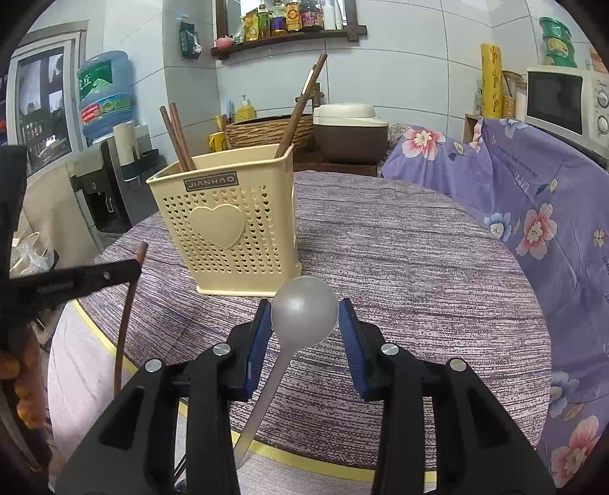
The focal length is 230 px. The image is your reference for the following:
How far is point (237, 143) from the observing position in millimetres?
775

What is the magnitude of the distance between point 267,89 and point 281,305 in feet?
3.936

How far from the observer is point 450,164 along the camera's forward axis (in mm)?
568

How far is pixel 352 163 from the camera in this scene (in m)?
0.681

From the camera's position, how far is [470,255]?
28.2 centimetres

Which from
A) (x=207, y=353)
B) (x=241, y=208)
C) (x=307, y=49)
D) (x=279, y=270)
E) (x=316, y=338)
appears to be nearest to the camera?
(x=207, y=353)

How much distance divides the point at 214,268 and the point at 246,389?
0.681 feet

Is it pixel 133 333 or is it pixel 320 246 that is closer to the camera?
pixel 133 333

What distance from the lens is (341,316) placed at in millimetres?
116

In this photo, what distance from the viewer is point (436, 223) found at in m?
0.356

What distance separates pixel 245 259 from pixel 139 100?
1.072 metres

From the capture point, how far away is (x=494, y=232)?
59.2cm

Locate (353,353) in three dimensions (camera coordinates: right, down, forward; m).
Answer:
(0.019, 0.043, 0.086)

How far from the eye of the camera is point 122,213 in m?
0.755

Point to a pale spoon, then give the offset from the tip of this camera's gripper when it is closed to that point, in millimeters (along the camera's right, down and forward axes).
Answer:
[301, 316], offset (-3, 1, -9)

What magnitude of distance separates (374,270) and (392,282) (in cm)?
3.0

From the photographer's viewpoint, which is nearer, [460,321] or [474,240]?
[460,321]

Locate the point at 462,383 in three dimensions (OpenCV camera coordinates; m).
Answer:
(0.051, 0.045, 0.053)
